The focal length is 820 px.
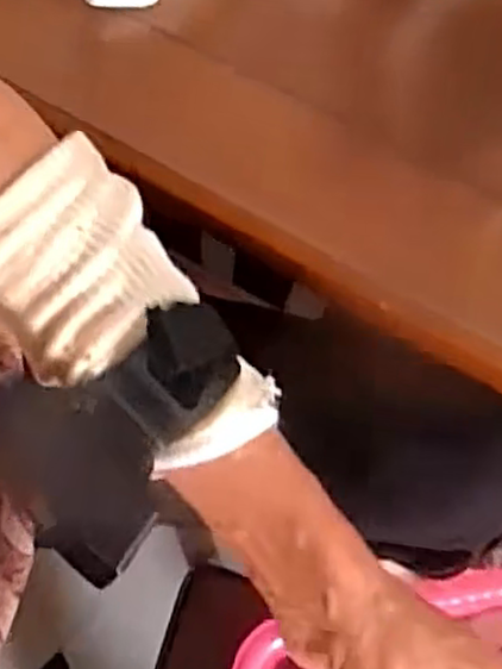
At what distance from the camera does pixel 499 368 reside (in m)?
0.400

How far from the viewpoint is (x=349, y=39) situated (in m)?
0.535

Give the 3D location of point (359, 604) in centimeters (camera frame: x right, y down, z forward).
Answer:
(3.6, 8.8, 31.2)

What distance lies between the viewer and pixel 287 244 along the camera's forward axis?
40.4 cm

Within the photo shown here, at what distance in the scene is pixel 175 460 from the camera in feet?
1.031

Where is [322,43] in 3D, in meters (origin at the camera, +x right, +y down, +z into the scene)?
(0.050, -0.199, 0.540)

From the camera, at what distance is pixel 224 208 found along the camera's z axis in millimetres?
403

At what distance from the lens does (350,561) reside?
0.317 m

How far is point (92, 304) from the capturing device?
295 millimetres

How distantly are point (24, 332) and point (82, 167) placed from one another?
6.7 centimetres

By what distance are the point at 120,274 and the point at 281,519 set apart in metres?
0.104

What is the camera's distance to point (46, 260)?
0.952ft

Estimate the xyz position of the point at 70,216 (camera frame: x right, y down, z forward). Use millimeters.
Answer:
(-65, -43, 291)

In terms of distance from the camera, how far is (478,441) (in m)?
0.430
